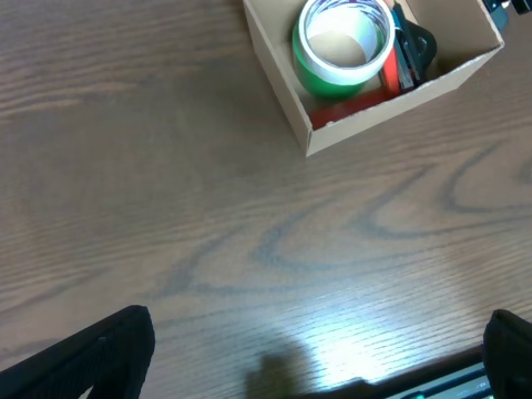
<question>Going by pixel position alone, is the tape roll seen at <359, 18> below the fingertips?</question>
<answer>no</answer>
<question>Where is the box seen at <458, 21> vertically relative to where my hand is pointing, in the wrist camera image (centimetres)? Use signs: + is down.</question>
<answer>-7.6</answer>
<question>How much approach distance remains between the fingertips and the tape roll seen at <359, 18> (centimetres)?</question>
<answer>33.0</answer>
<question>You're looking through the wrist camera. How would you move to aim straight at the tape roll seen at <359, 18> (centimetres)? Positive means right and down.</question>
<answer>(+4.3, -7.8)</answer>
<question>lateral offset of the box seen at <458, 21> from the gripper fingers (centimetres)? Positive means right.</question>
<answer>+13.8</answer>
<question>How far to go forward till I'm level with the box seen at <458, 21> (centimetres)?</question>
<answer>32.0</answer>
